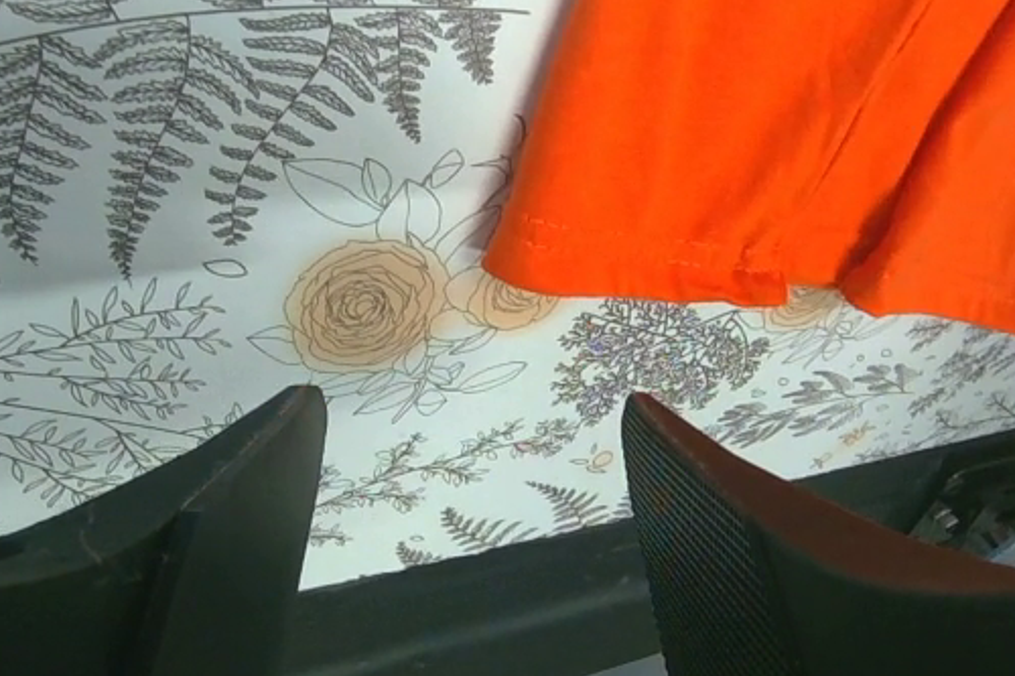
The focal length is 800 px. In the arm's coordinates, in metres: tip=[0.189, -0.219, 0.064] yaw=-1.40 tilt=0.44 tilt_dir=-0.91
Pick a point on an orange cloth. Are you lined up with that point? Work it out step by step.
Orange cloth: pixel (847, 59)
Spot straight below the gripper: (383, 260)
Gap right in the image ~ 0.116 m
Gap up in the image ~ 0.036 m
Image right, in the arm's axes = (cos(yaw), sin(yaw)) = (cos(-1.40), sin(-1.40)) = (0.170, -0.985)
Image up, in the arm's axes = (-sin(yaw), cos(yaw)) = (0.985, 0.170)
Move = gap right * image right + gap up * image up = 0.116 * (0.170, -0.985) + 0.036 * (0.985, 0.170) = (0.055, -0.108) m
New position = tip + move = (0.189, -0.219) + (0.055, -0.108) = (0.244, -0.327) m
Length of the move = sqrt(0.055**2 + (-0.108)**2) = 0.121 m
Lined up (within 0.02 m)? 0.121 >= 0.02, so no
